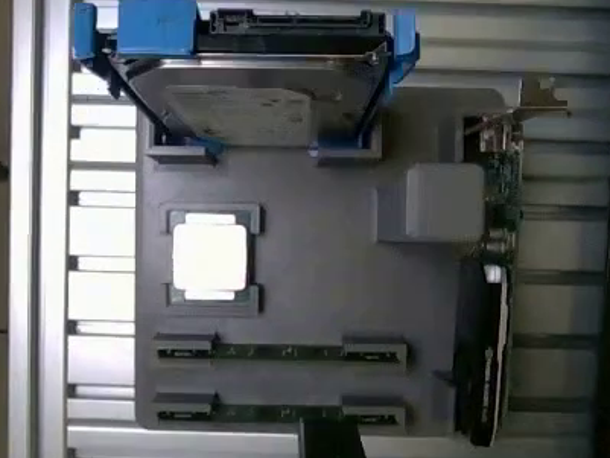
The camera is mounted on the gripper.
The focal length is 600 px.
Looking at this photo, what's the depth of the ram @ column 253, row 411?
353 millimeters
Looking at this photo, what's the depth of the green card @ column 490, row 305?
285 millimeters
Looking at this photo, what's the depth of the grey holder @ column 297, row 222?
356 millimeters
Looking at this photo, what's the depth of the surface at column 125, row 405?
359 millimeters
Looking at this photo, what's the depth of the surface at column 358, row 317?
355 millimeters
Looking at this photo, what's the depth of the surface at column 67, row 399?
361 millimeters
